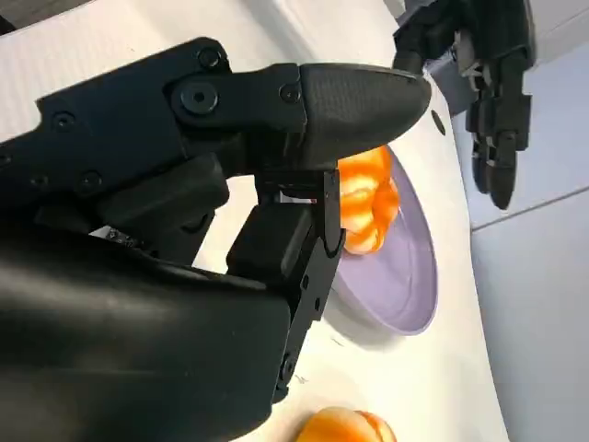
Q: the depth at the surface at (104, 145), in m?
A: 0.063
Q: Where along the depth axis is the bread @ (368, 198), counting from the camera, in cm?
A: 25.1
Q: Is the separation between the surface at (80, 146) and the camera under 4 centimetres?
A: no
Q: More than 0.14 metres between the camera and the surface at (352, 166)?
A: yes
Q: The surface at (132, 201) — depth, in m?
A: 0.068
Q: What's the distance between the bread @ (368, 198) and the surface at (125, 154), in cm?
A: 20.4
